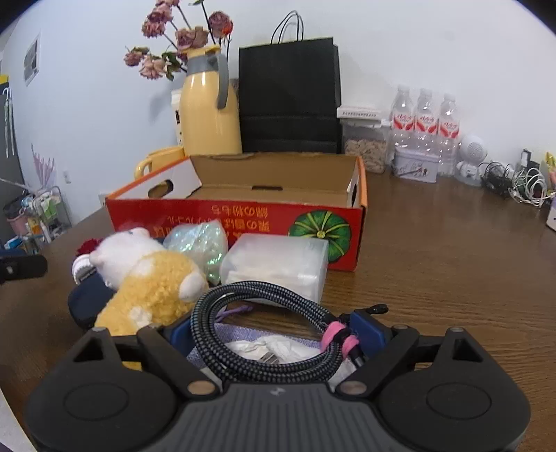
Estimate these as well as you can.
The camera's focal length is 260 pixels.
Which is the more faraway one, the surface at (184, 306) or the surface at (133, 380)?
Answer: The surface at (184, 306).
Looking at this photo, would you say the surface at (126, 215) is nearer to the camera than the surface at (119, 95)?
Answer: Yes.
is the surface at (159, 71) nearer to camera compared to the surface at (247, 203)
Answer: No.
Could you tell me how far apart the surface at (133, 380) and the surface at (119, 95) really are?
Answer: Approximately 1.195 meters.
